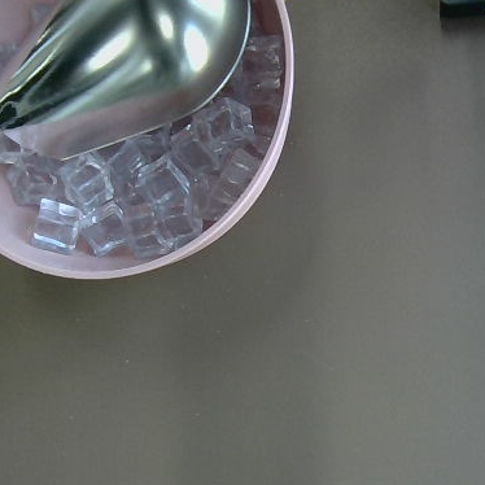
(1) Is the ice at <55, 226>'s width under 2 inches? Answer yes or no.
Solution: Yes
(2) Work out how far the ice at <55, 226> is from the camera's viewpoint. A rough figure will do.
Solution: 0.33 meters
